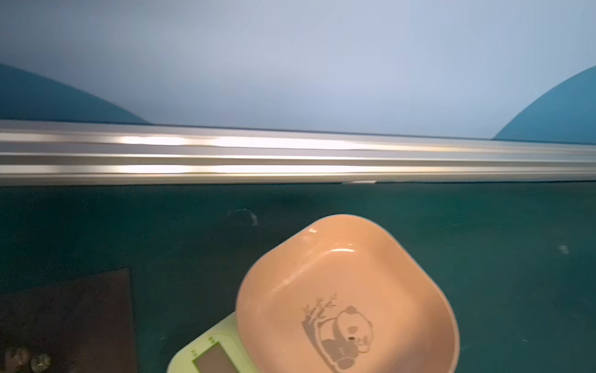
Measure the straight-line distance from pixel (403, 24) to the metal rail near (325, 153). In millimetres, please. About 116 mm.
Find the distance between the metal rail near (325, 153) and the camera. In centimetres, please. About 28.3 cm.
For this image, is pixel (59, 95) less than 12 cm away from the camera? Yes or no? No.
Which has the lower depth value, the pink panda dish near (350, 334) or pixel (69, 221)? The pink panda dish near (350, 334).
